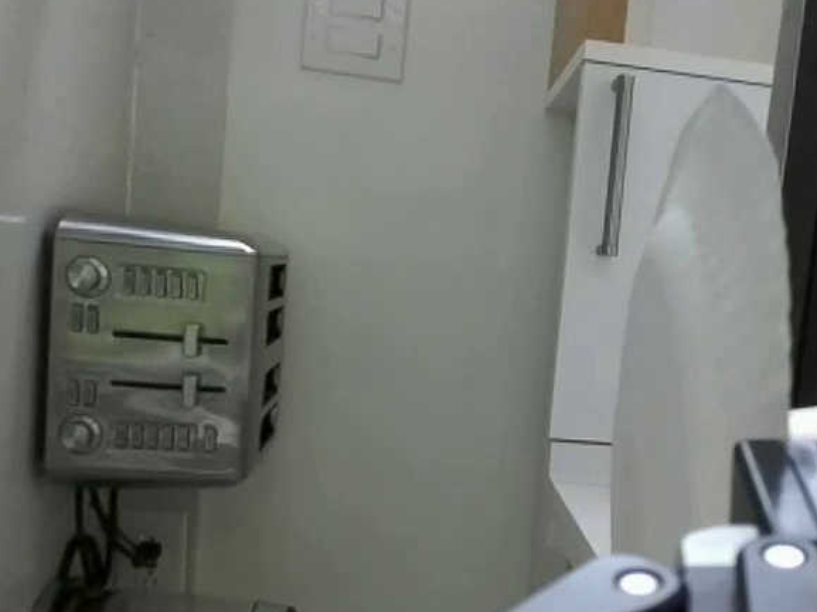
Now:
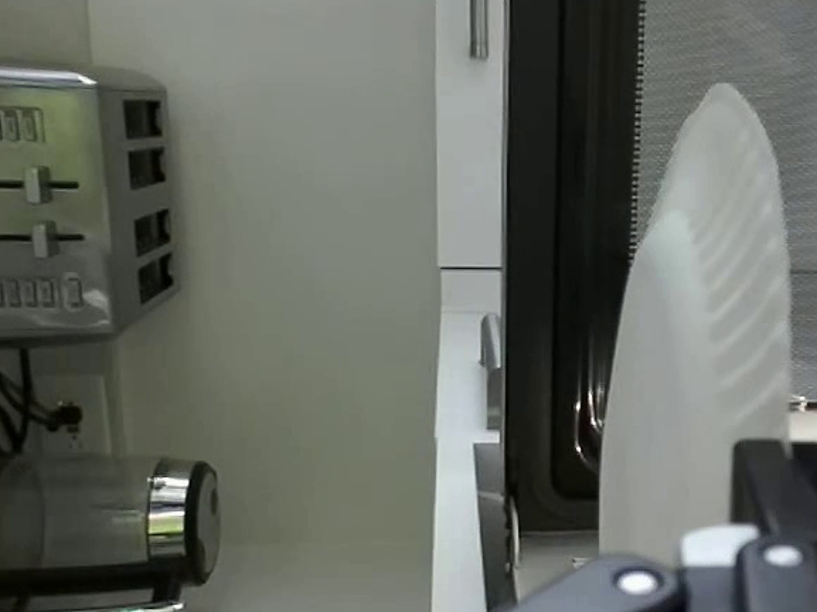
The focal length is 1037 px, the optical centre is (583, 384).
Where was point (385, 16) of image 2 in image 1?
[490, 202]
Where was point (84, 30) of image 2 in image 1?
[215, 198]
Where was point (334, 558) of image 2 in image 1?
out of view
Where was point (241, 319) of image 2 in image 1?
[325, 469]
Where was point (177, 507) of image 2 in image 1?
out of view
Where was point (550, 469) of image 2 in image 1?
out of view
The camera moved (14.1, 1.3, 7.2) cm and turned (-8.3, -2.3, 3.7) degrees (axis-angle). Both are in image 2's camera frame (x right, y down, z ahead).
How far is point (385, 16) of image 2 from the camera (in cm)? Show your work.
Match in image 1: (490, 202)
Lens distortion: small
Without the rotation = (490, 202) rotated by (8.3, 2.3, -3.7) degrees = (512, 48)
Shift in x = 512 - 385 = 127 px
Pixels from centre = 512 - 583 = -71 px
Depth = (focal length × move right - pixels from centre × move ahead) / shift = (1037 × 14.1 - (-71) × 7.2) / 127 = (14621.7 - (-511.2)) / 127 = 15132.9 / 127 = 119.2 cm
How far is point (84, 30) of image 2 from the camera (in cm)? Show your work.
Match in image 1: (215, 198)
Lens distortion: small
Without the rotation = (215, 198) rotated by (8.3, 2.3, -3.7) degrees = (233, 65)
Shift in x = 233 - 84 = 149 px
Pixels from centre = 233 - 583 = -350 px
Depth = (focal length × move right - pixels from centre × move ahead) / shift = (1037 × 14.1 - (-350) × 7.2) / 149 = (14621.7 - (-2520)) / 149 = 17141.7 / 149 = 115.0 cm
